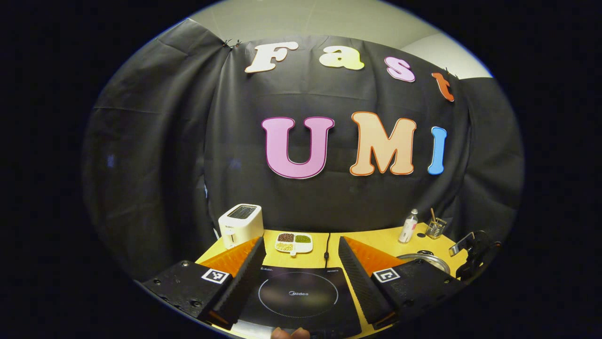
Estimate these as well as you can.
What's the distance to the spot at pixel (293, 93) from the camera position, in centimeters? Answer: approx. 58.6cm
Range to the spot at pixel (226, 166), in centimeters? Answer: approx. 67.9cm
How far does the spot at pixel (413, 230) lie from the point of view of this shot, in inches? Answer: approx. 18.7in
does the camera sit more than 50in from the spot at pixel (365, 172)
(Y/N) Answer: N
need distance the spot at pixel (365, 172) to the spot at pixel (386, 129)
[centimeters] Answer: approx. 24.2cm
